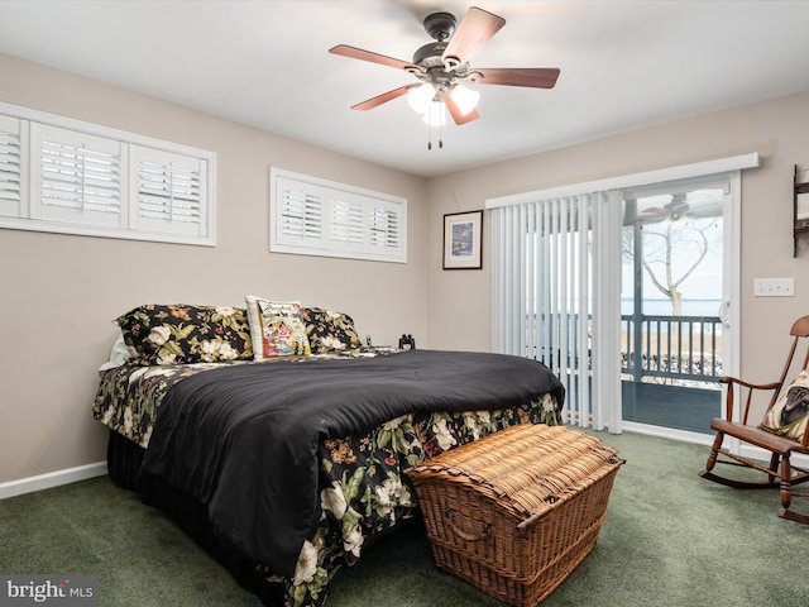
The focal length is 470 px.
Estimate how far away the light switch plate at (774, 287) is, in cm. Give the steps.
Endpoints: (753, 287), (794, 287)
Real size ≈ 27.9 cm
Apparent size = 794 − 753 = 41 px
Depth = focal length × real size ÷ apparent size = 470 × 27.9 ÷ 41 = 319.8 cm
